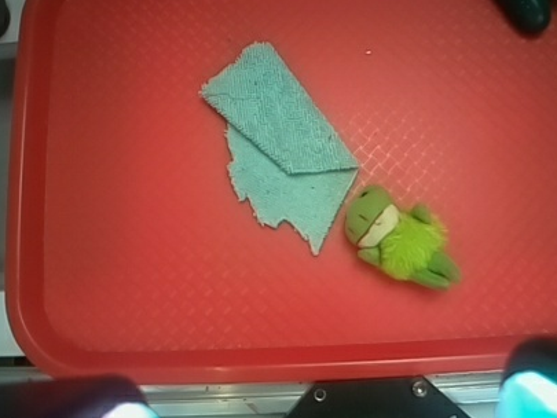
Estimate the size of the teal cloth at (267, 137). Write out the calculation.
True span ≈ 12.3 cm
Edge pixels: (220, 74), (330, 223)
Apparent span = √((330 - 220)² + (223 - 74)²) = 185 px
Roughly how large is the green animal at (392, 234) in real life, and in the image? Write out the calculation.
True span ≈ 6.7 cm
Edge pixels: (346, 215), (451, 260)
Apparent span = √((451 - 346)² + (260 - 215)²) = 114 px
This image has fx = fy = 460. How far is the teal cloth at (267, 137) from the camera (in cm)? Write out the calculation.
Distance from the camera = focal length × true span / apparent span = 460 × 12.3 / 185 = 30.6 cm
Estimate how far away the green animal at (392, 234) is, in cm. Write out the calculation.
Distance from the camera = focal length × true span / apparent span = 460 × 6.7 / 114 = 27.0 cm
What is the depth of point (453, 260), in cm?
28.6
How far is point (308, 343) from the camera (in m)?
0.285
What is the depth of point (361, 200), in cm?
26.9
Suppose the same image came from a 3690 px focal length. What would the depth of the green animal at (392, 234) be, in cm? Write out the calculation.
Distance from the camera = focal length × true span / apparent span = 3690 × 6.7 / 114 = 216.9 cm
